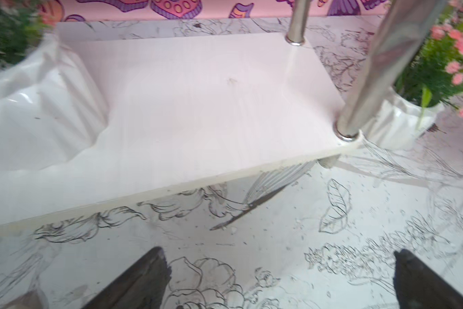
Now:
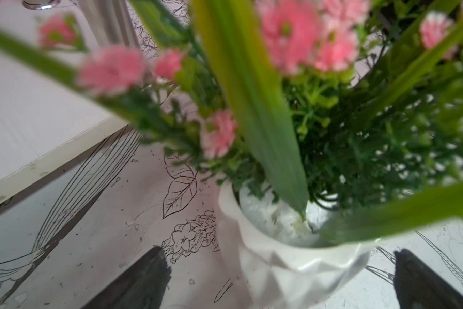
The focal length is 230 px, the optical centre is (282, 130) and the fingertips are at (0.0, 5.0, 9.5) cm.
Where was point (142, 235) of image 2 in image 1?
[304, 235]
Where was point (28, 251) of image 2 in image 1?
[241, 201]
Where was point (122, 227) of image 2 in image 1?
[293, 220]
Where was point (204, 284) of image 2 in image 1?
[336, 303]
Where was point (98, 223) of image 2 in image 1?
[280, 208]
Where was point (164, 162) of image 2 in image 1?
[327, 188]
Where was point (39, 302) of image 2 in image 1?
[241, 239]
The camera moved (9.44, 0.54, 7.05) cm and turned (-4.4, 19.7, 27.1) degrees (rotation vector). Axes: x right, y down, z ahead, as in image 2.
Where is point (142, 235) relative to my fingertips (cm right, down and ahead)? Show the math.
In image 1: (304, 235)
Lens distortion: small
Without the rotation = (304, 235) rotated by (4.4, -19.7, -27.1) degrees = (268, 212)
Disparity in x = 268 - 142 = 126 px
Pixels from centre = 268 - 282 = -14 px
Depth = (focal length × move right - pixels from centre × move ahead) / disparity = (230 × 9.44 - (-14) × 7.05) / 126 = (2171.2 - (-98.7)) / 126 = 2269.9 / 126 = 18.0 cm
Right of the camera ≈ -10.9 cm
Down from the camera ≈ 7.7 cm
Offset = (right, down, depth) - fingertips = (-10.9, 7.7, 18.0) - (0.0, 5.0, 9.5) = (-10.9, 2.7, 8.5) cm
Between the fingers? no
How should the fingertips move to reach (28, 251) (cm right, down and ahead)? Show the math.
In image 1: (241, 201)
Lens distortion: small
Without the rotation = (241, 201) rotated by (4.4, -19.7, -27.1) degrees = (194, 220)
Disparity in x = 194 - 28 = 166 px
Pixels from centre = 194 - 282 = -88 px
Depth = (focal length × move right - pixels from centre × move ahead) / disparity = (230 × 9.44 - (-88) × 7.05) / 166 = (2171.2 - (-620.4)) / 166 = 2791.6 / 166 = 16.8 cm
Right of the camera ≈ -18.7 cm
Down from the camera ≈ 8.3 cm
Offset = (right, down, depth) - fingertips = (-18.7, 8.3, 16.8) - (0.0, 5.0, 9.5) = (-18.7, 3.3, 7.3) cm
Between the fingers? no
